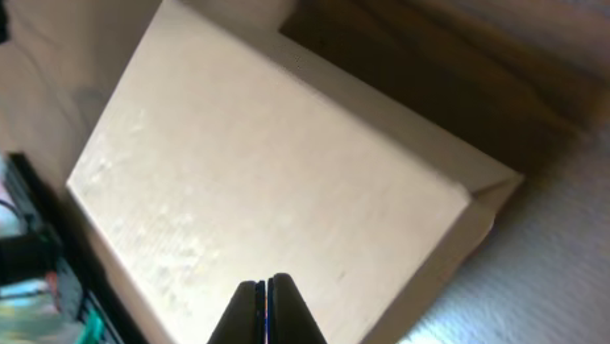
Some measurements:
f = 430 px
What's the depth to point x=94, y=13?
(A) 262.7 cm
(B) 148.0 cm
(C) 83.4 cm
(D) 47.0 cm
D
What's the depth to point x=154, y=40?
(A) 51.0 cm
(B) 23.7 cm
B
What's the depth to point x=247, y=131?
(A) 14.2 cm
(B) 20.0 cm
B
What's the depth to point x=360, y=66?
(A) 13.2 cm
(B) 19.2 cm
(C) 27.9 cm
C
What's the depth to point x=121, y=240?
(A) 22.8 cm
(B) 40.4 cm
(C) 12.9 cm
A
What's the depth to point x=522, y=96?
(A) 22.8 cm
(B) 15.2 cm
A
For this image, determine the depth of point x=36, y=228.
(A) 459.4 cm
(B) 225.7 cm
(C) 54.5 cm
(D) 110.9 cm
C
